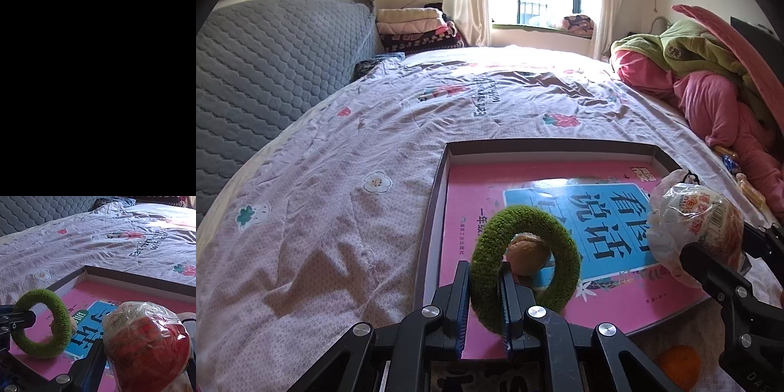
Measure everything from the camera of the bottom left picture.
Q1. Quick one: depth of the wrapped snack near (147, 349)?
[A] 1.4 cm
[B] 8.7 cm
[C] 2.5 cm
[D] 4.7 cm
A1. [B]

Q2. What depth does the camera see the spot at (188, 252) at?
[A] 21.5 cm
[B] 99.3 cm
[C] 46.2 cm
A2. [C]

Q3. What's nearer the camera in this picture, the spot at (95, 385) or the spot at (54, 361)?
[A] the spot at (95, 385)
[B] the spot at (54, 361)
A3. [A]

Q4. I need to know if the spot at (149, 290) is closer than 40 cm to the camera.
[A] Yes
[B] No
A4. [A]

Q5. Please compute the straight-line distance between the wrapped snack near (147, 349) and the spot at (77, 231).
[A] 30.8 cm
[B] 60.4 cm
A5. [B]

